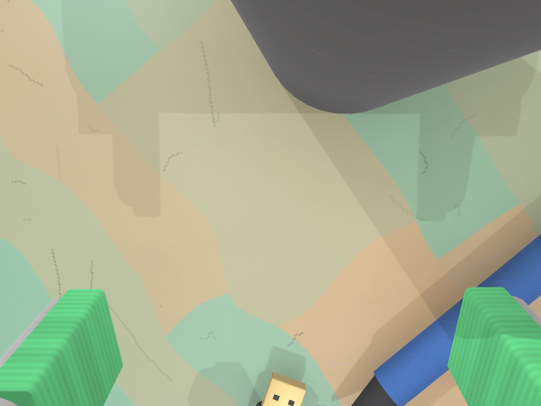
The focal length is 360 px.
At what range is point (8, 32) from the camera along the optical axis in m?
0.125

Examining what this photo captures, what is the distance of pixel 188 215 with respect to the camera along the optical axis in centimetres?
12.5

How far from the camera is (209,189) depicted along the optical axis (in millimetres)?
124

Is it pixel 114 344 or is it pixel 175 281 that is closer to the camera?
pixel 114 344

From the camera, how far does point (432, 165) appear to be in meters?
0.120

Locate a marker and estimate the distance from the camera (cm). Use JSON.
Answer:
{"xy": [439, 334], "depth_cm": 11.2}

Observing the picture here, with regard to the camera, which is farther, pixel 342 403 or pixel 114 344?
pixel 342 403

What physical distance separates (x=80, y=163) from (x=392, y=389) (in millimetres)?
127

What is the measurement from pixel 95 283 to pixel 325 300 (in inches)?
3.20

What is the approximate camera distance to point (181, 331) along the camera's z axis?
0.416 ft

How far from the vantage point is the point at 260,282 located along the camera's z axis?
4.91 inches

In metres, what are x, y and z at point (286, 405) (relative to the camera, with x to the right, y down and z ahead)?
(0.005, 0.067, 0.119)

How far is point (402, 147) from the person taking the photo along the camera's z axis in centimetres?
12.0

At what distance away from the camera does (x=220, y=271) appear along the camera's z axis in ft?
0.411

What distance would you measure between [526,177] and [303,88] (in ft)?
0.275

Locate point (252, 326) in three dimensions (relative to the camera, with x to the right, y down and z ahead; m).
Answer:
(-0.006, 0.043, 0.125)

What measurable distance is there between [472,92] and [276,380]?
4.51 inches
